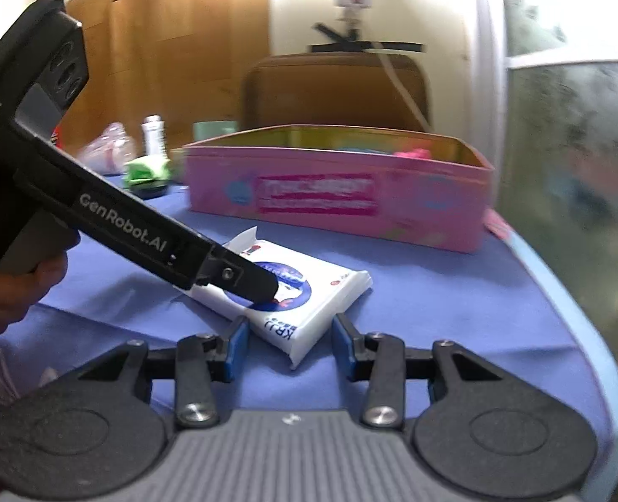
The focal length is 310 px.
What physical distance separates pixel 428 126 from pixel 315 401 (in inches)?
23.42

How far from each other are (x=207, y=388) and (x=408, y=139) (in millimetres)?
513

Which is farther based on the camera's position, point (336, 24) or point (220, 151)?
point (336, 24)

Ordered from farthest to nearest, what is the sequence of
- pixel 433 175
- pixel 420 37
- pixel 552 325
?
pixel 420 37
pixel 433 175
pixel 552 325

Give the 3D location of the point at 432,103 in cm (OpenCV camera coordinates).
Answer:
(25.9, -30.3, 56.1)

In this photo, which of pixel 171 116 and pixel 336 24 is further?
pixel 171 116

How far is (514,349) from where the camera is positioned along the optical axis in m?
0.140

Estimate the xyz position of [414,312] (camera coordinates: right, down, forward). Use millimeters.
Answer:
(62, 36, 173)

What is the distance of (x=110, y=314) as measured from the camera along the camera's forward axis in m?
0.160

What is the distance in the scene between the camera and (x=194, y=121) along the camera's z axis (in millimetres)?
623

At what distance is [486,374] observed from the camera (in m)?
0.071

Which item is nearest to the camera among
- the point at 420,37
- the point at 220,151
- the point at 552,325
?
the point at 552,325

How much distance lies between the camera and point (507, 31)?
1.284 ft

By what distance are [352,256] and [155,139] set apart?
556mm

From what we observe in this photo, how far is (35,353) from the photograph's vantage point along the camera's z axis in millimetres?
120

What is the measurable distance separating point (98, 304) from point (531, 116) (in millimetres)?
617

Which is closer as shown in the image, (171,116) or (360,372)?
(360,372)

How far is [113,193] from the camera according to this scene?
0.271ft

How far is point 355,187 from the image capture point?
245mm

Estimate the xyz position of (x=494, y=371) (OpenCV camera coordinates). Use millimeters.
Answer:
(51, 33, 70)

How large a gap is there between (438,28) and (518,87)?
0.212m

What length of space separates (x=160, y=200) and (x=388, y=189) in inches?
10.96

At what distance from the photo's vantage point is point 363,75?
525 millimetres
